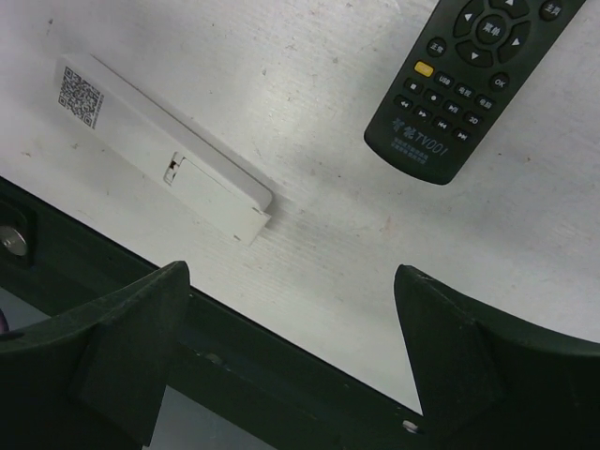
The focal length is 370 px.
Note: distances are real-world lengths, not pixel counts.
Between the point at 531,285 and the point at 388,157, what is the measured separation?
115 mm

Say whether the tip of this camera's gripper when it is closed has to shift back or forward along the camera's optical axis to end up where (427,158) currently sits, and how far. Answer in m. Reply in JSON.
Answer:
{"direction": "forward", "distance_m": 0.020}

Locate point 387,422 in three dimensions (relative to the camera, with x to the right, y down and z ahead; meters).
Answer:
(0.071, 0.158, 0.291)

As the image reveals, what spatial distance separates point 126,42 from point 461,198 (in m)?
0.212

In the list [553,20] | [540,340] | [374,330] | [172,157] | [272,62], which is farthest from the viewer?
[374,330]

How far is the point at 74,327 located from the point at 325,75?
162 mm

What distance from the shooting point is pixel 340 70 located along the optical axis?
187mm

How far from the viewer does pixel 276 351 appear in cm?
29.4

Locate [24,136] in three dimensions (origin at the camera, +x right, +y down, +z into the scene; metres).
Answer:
(-0.206, -0.066, 0.275)

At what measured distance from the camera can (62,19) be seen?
22.2 cm

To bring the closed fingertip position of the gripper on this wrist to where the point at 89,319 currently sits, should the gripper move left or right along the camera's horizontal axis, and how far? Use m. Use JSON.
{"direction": "left", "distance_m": 0.045}

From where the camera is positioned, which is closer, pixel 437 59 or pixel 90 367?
pixel 90 367

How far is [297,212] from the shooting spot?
0.759 ft

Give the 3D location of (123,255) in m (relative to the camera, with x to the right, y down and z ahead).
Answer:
(-0.143, 0.026, 0.300)

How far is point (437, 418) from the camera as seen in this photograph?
0.103 metres

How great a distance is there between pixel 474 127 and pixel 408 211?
0.206 feet

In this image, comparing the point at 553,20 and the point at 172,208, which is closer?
the point at 553,20

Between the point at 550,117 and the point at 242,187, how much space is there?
0.158 m

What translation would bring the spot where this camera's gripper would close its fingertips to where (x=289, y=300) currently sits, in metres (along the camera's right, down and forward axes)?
(-0.003, 0.036, 0.117)

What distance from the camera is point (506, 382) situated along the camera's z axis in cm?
7.0

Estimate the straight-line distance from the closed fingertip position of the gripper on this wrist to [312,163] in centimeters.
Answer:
8.5

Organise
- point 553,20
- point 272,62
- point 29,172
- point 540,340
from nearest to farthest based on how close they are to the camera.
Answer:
point 540,340, point 553,20, point 272,62, point 29,172

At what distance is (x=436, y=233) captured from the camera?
210 millimetres

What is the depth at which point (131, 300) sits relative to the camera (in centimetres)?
9.9

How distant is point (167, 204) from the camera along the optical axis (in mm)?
262

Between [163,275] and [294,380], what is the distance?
0.706 feet

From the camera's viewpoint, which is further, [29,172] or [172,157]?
[29,172]
